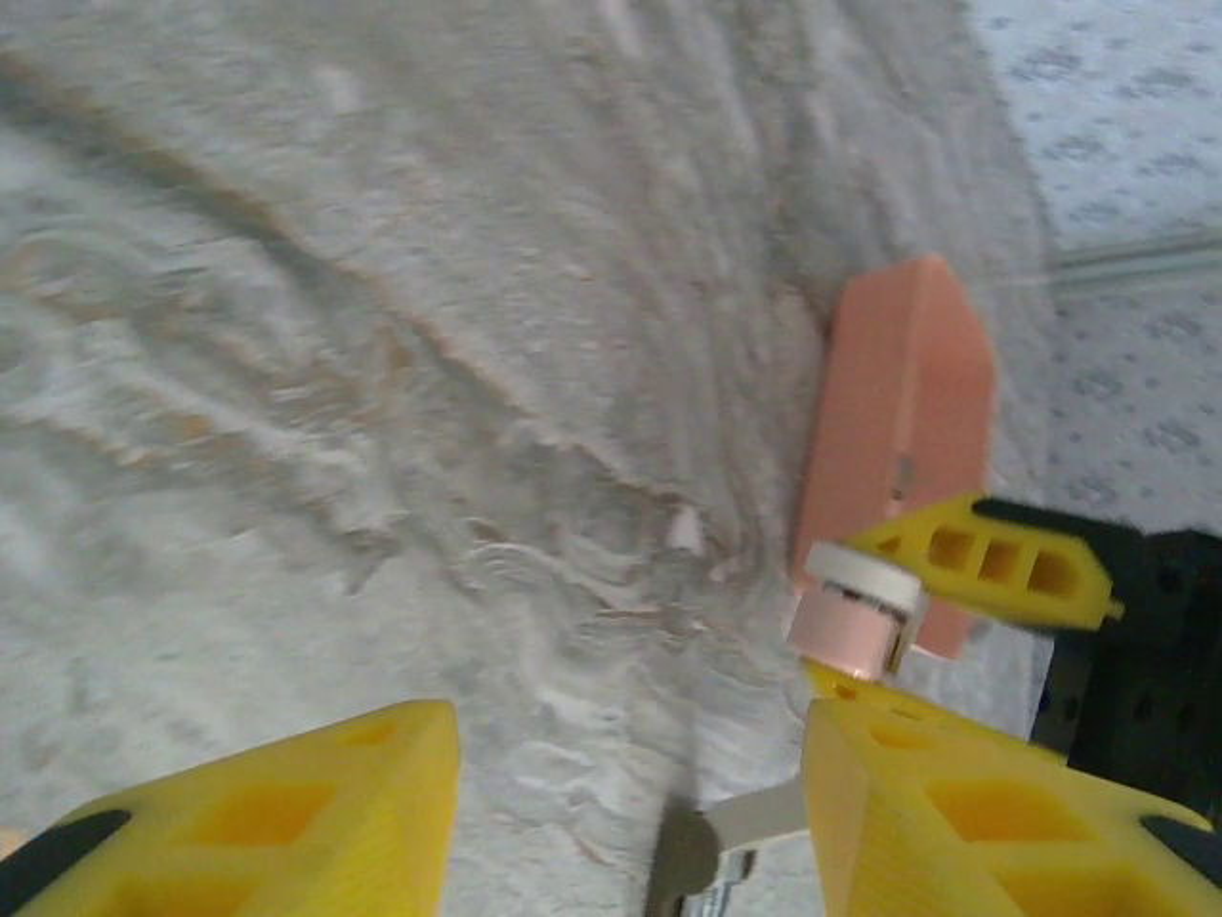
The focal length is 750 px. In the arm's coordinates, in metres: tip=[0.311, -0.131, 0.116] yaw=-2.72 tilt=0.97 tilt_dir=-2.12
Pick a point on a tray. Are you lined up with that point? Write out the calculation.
Tray: pixel (900, 409)
Spot straight below the gripper: (258, 636)
Gap right in the picture ≈ 0.251 m
Gap up in the picture ≈ 0.065 m
Picture right, in the arm's axes = (cos(yaw), sin(yaw)) = (cos(-2.72), sin(-2.72)) = (-0.912, -0.409)
Picture up, in the arm's axes = (-sin(yaw), cos(yaw)) = (0.409, -0.912)
Move = gap right × picture right + gap up × picture up = 0.251 × (-0.912, -0.409) + 0.065 × (0.409, -0.912) = (-0.202, -0.162) m
New position = tip + move = (0.311, -0.131) + (-0.202, -0.162) = (0.109, -0.293) m
Length of the move = √((-0.202)² + (-0.162)²) = 0.259 m
Lined up (within 0.02 m)? 0.259 ≥ 0.02, so no
